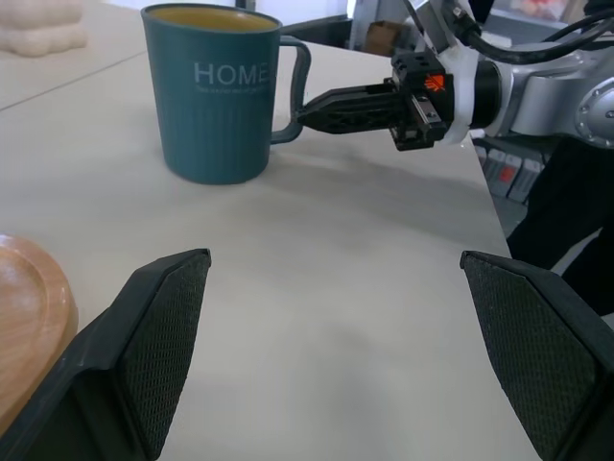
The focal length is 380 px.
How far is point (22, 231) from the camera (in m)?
0.200
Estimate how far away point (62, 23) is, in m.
0.412
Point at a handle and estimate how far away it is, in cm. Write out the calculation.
Position in the image: (295, 97)
Edge pixels: (287, 142), (296, 38)
Apparent size = √((296 - 287)² + (142 - 38)²) = 104 px
Actual size ≈ 7.3 cm
Depth = focal length × actual size / apparent size = 380 × 7.3 / 104 = 26.7 cm
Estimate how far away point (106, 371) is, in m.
0.055
